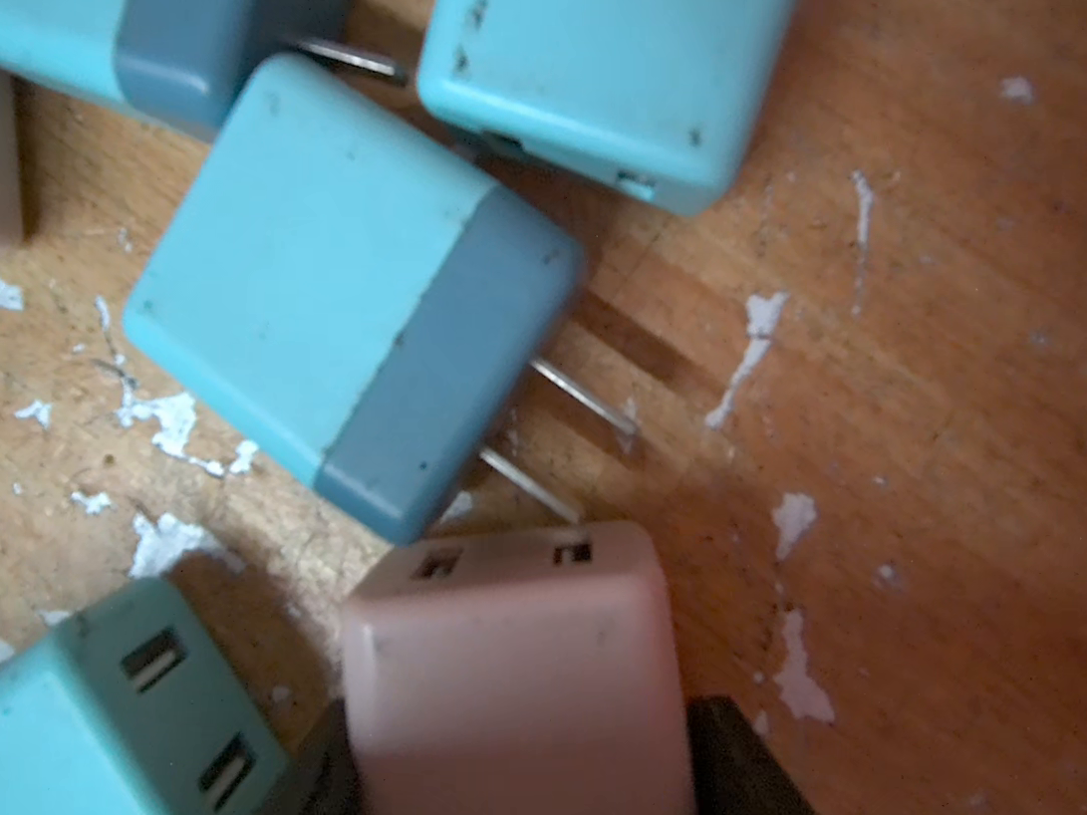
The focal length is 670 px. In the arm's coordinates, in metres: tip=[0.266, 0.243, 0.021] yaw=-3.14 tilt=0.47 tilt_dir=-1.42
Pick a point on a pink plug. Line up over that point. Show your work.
Pink plug: pixel (512, 653)
Spot straight below the gripper: (535, 735)
Gap right in the picture ≈ -0.001 m
Gap up in the picture ≈ 0.018 m
Picture right, in the arm's axes = (cos(yaw), sin(yaw)) = (cos(-3.14), sin(-3.14)) = (-1.000, -0.002)
Picture up, in the arm's axes = (-sin(yaw), cos(yaw)) = (0.002, -1.000)
Move = gap right * picture right + gap up * picture up = -0.001 * (-1.000, -0.002) + 0.018 * (0.002, -1.000) = (0.001, -0.018) m
Goal = tip + move = (0.266, 0.243) + (0.001, -0.018) = (0.267, 0.225) m
Length of the move = sqrt(0.001^2 + (-0.018)^2) = 0.018 m
Already lined up (within 0.02 m)? 0.018 < 0.02, so yes
